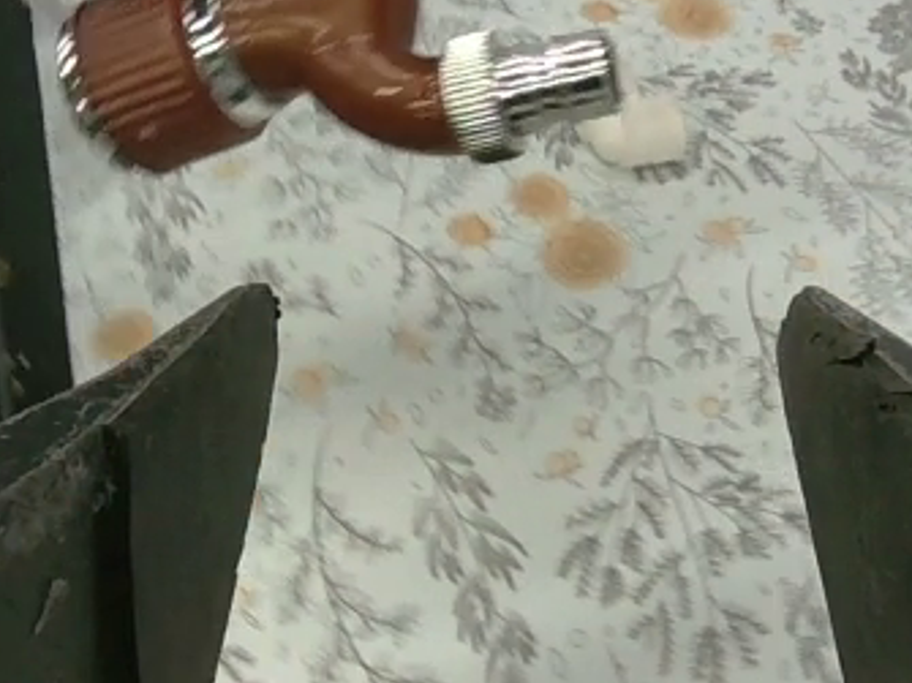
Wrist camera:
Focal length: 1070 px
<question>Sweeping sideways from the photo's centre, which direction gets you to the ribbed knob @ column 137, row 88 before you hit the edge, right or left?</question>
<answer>left</answer>
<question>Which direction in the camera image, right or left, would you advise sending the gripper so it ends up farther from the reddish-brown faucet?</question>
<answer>right</answer>
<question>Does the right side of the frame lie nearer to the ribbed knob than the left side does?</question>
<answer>no</answer>
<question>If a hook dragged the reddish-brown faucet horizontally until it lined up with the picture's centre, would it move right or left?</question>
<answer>right</answer>
